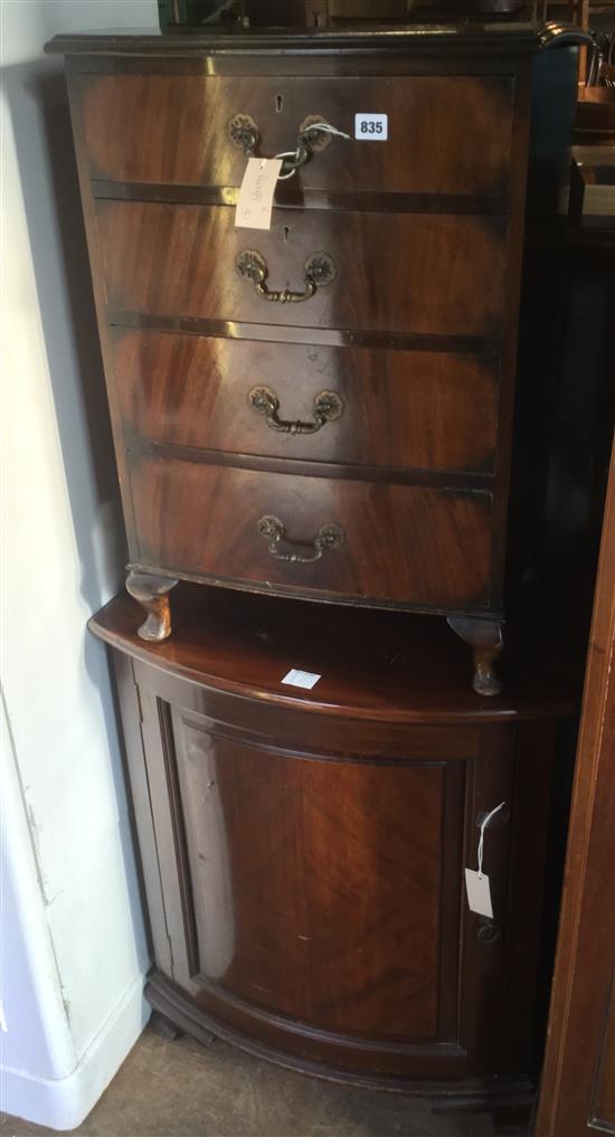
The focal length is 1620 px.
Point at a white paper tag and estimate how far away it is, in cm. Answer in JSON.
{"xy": [257, 193], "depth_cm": 157.3}
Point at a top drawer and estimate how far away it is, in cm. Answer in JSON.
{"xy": [206, 151], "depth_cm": 160.2}
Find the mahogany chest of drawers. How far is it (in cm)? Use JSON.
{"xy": [312, 312], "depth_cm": 163.1}
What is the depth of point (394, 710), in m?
1.776
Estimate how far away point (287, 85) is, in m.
1.541
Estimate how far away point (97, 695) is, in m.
2.062
